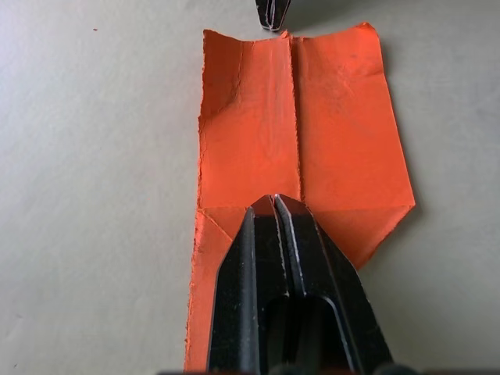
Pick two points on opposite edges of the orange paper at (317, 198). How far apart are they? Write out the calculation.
Physical size ≈ 7.3 cm
Edge pixels: (198, 192), (414, 204)
Size in pixels = √((414 − 198)² + (204 − 192)²) = 216 px
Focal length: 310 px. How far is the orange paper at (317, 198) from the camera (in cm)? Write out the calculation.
Depth = focal length × physical size ÷ size in pixels = 310 × 7.3 ÷ 216 = 10.5 cm
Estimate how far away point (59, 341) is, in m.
0.10
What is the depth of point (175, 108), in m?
0.13
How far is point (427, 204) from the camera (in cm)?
9.9
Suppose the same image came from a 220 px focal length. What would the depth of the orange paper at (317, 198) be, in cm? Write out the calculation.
Depth = focal length × physical size ÷ size in pixels = 220 × 7.3 ÷ 216 = 7.4 cm
